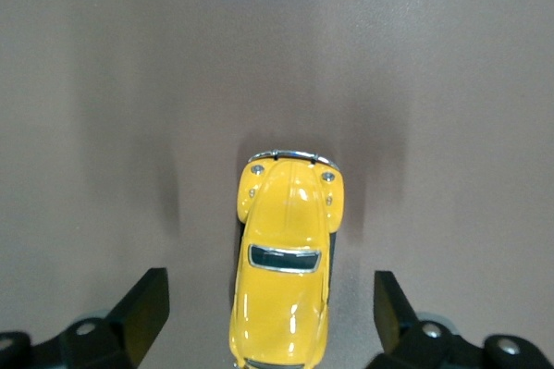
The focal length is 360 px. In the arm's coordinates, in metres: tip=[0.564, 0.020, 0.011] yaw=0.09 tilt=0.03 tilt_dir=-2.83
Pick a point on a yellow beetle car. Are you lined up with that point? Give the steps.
Yellow beetle car: at (285, 268)
Going straight down, the gripper lands at: (274, 278)
Error right in the image: about 0.005 m
Error up in the image: about 0.013 m
Image right, in the arm's axes = (cos(yaw), sin(yaw)) = (cos(0.09), sin(0.09)) = (0.996, 0.090)
Image up, in the arm's axes = (-sin(yaw), cos(yaw)) = (-0.090, 0.996)
Move = error right * image right + error up * image up = 0.005 * (0.996, 0.090) + 0.013 * (-0.090, 0.996) = (0.004, 0.013) m
Goal = tip + move = (0.564, 0.020) + (0.004, 0.013) = (0.568, 0.033) m
Distance to move = sqrt(0.004^2 + 0.013^2) = 0.014 m
Lined up (within 0.02 m)? 0.014 < 0.02, so yes
